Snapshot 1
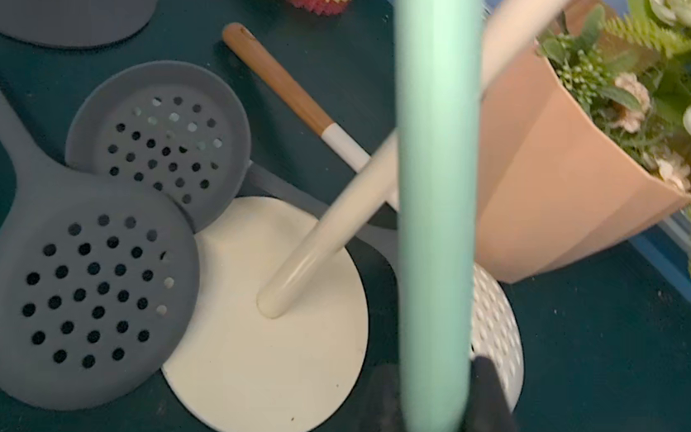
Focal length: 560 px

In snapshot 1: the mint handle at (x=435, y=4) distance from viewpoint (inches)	2
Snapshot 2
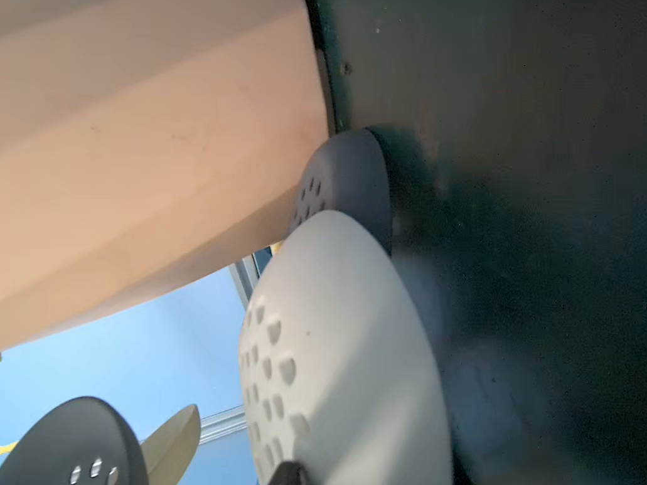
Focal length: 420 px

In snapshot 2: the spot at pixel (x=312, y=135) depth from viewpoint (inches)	7
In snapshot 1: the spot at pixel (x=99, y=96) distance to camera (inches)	14
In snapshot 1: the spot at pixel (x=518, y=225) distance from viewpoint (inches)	16
